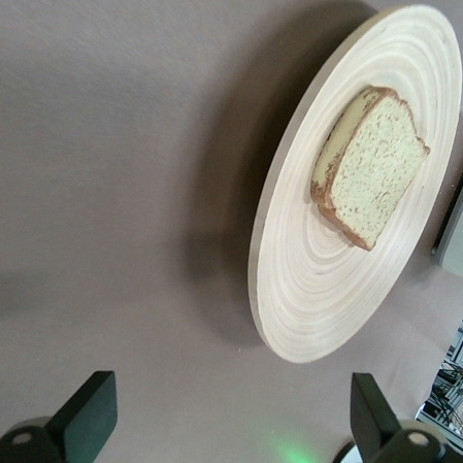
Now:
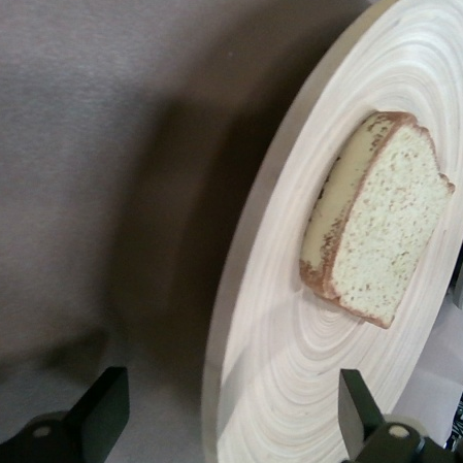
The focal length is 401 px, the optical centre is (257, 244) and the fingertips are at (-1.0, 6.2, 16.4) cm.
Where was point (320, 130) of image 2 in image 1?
[331, 93]
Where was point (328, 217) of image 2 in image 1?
[332, 151]
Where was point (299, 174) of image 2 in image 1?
[316, 120]
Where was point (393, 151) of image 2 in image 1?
[379, 113]
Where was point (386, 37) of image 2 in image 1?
[377, 38]
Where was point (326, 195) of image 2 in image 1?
[332, 138]
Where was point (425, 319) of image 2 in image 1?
[402, 255]
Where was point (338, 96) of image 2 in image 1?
[344, 72]
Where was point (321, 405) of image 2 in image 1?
[319, 296]
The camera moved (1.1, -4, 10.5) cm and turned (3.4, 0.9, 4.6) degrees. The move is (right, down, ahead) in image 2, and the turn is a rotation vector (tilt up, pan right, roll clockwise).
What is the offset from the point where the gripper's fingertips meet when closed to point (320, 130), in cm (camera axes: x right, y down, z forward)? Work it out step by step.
Same point in image 1: (331, 93)
Lens distortion: small
With the camera's turn undone = (331, 93) rotated by (-3.4, -0.9, -4.6) degrees = (312, 115)
Parallax in y = 115 - 130 = -15 px
Pixels from centre = 115 - 244 = -129 px
Depth = (focal length · move down - pixels from centre · move ahead) / parallax = (401 · (-4) - (-129) · 10.5) / (-15) = (-1604 - (-1354.5)) / (-15) = -249.5 / (-15) = 16.6 cm
Right of the camera = (x - centre x) · depth / focal length = (320 - 257) · 16.6 / 401 = 2.6 cm
Down from the camera = (y - centre y) · depth / focal length = (130 - 244) · 16.6 / 401 = -4.7 cm
From the fingertips = (right, down, depth) - fingertips = (2.6, -4.7, 16.6) - (-1.0, 6.2, 16.4) = (3.6, -10.9, 0.2) cm
If I closed now, would that point be between the fingertips? no
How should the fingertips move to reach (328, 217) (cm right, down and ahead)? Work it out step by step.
Same point in image 1: (332, 151)
Lens distortion: small
With the camera's turn undone = (332, 151) rotated by (-3.4, -0.9, -4.6) degrees = (318, 171)
Parallax in y = 171 - 217 = -46 px
Pixels from centre = 171 - 244 = -73 px
Depth = (focal length · move down - pixels from centre · move ahead) / parallax = (401 · (-4) - (-73) · 10.5) / (-46) = (-1604 - (-766.5)) / (-46) = -837.5 / (-46) = 18.2 cm
Right of the camera = (x - centre x) · depth / focal length = (328 - 257) · 18.2 / 401 = 3.2 cm
Down from the camera = (y - centre y) · depth / focal length = (217 - 244) · 18.2 / 401 = -1.2 cm
From the fingertips = (right, down, depth) - fingertips = (3.2, -1.2, 18.2) - (-1.0, 6.2, 16.4) = (4.2, -7.4, 1.8) cm
If I closed now, would that point be between the fingertips? no
